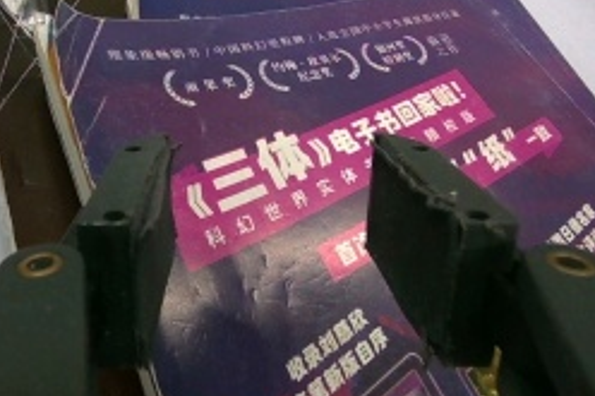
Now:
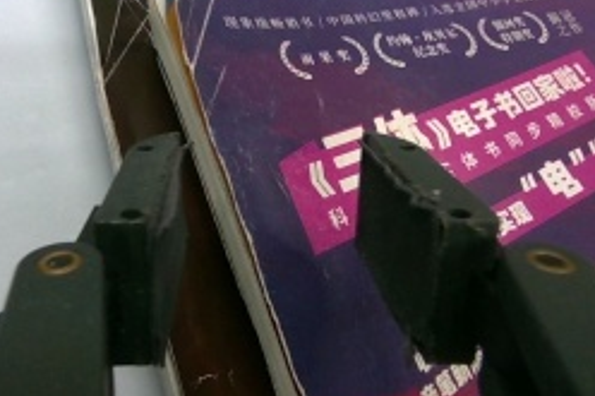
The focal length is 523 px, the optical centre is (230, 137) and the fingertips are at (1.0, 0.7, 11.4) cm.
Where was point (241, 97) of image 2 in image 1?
[119, 125]
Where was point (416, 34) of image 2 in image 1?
[301, 60]
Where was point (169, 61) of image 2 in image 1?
[52, 94]
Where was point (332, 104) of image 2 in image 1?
[214, 128]
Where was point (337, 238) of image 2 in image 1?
[211, 257]
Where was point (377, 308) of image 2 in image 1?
[252, 322]
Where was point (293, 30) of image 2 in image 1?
[179, 60]
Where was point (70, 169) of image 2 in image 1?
out of view
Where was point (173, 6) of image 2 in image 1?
[52, 41]
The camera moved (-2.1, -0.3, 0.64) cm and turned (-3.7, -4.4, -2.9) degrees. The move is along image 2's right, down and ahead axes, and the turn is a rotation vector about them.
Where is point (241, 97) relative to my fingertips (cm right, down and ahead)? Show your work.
Same point in image 1: (119, 125)
Lens distortion: small
Corrected for the turn = (119, 125) rotated by (3.7, 4.4, 2.9) degrees = (162, 87)
Parallax in x = 162 - 241 = -79 px
Pixels from centre = 162 - 230 = -68 px
Depth = (focal length × move right - pixels from centre × move ahead) / parallax = (523 × (-2.1) - (-68) × 0.64) / (-79) = (-1098.3 - (-43.52)) / (-79) = -1054.78 / (-79) = 13.4 cm
Right of the camera = (x - centre x) × depth / focal length = (241 - 230) × 13.4 / 523 = 0.3 cm
Down from the camera = (y - centre y) × depth / focal length = (97 - 137) × 13.4 / 523 = -1.0 cm
From the fingertips = (right, down, depth) - fingertips = (0.3, -1.0, 13.4) - (1.0, 0.7, 11.4) = (-0.7, -1.7, 2.0) cm
If I closed now, would that point be between the fingertips? no
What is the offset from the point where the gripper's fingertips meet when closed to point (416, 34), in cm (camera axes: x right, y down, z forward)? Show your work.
Same point in image 1: (301, 60)
Lens distortion: small
Corrected for the turn = (301, 60) rotated by (3.7, 4.4, 2.9) degrees = (348, 29)
Parallax in x = 348 - 416 = -68 px
Pixels from centre = 348 - 230 = 118 px
Depth = (focal length × move right - pixels from centre × move ahead) / parallax = (523 × (-2.1) - 118 × 0.64) / (-68) = (-1098.3 - 75.52) / (-68) = -1173.82 / (-68) = 17.3 cm
Right of the camera = (x - centre x) × depth / focal length = (416 - 230) × 17.3 / 523 = 6.2 cm
Down from the camera = (y - centre y) × depth / focal length = (34 - 137) × 17.3 / 523 = -3.4 cm
From the fingertips = (right, down, depth) - fingertips = (6.2, -3.4, 17.3) - (1.0, 0.7, 11.4) = (5.2, -4.1, 5.9) cm
If I closed now, would that point be between the fingertips? no
